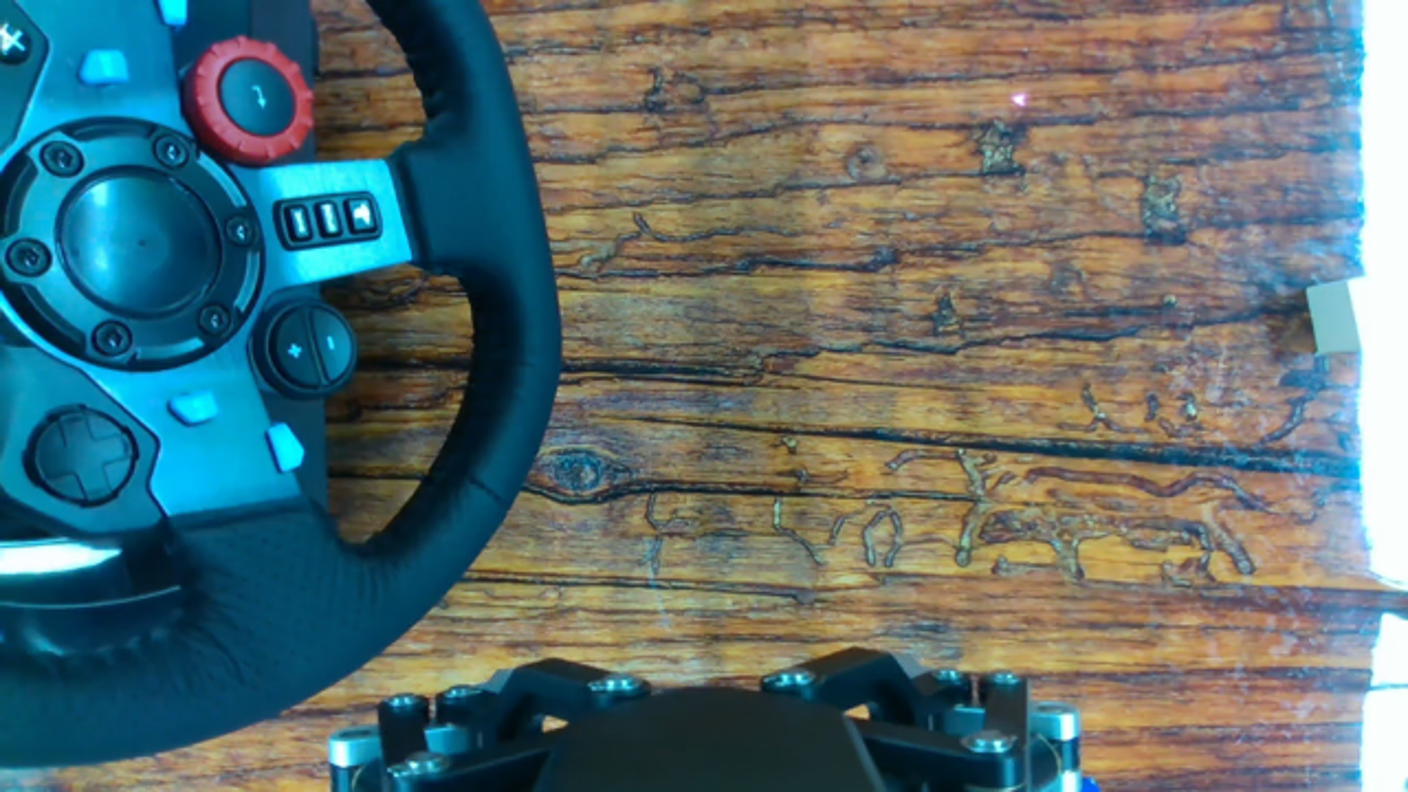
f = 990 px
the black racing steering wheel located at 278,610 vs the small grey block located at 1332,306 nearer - The black racing steering wheel.
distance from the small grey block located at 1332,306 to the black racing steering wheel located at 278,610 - 434 mm.
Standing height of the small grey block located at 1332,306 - 15 mm.
